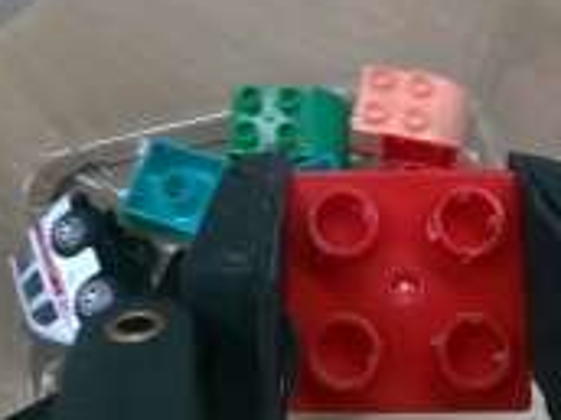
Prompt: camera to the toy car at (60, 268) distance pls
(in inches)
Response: 9.7 in

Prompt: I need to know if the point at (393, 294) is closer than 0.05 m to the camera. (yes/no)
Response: No

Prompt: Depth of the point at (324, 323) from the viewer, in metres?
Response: 0.093 m

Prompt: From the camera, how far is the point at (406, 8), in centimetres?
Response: 28.0 cm

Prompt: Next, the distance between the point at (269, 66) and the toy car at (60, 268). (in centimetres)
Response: 12.3 cm

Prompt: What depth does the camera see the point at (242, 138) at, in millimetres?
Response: 279 mm

